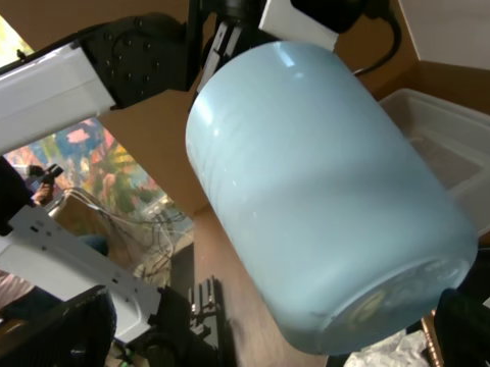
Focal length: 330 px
**How wide is the light-blue cup, so I know how far to open the claw (metres)? Reply in plain English.**
That'd be about 0.062 metres.

**How far does the light-blue cup extend at its longest (metres)? Reply in plain English.**
Somewhere around 0.099 metres.

